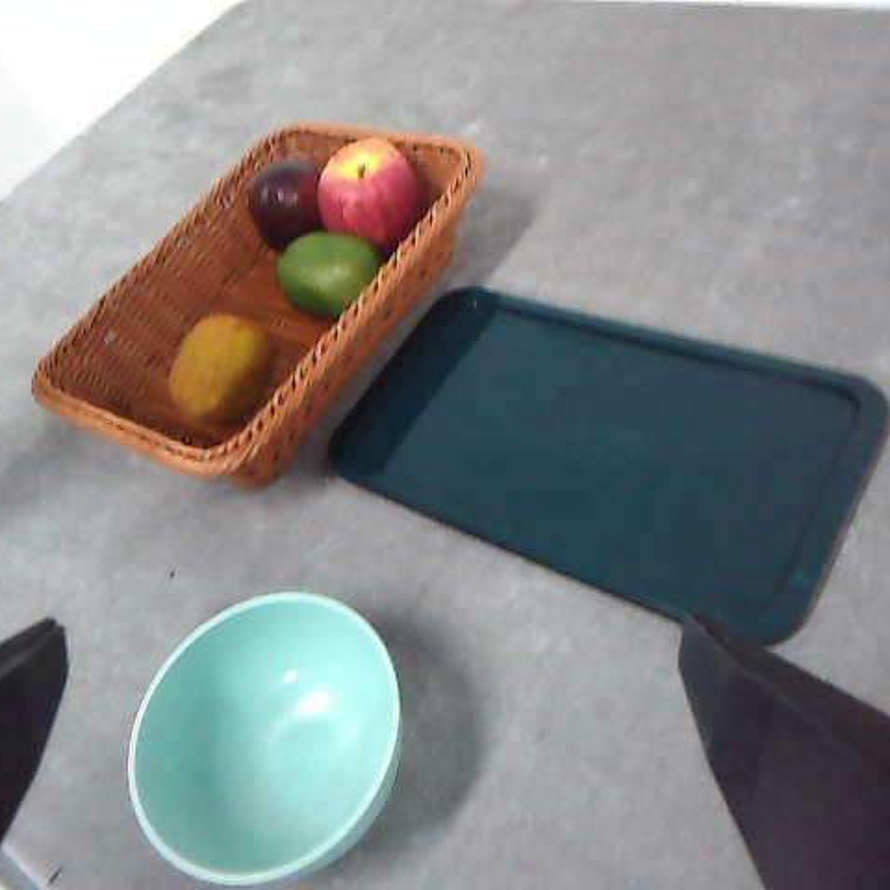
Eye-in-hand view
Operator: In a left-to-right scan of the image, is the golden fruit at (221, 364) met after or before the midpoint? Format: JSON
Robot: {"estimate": "before"}
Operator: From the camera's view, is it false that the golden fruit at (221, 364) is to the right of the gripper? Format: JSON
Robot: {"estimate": "yes"}
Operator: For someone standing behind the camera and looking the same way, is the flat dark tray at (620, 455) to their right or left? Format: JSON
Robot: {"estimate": "right"}
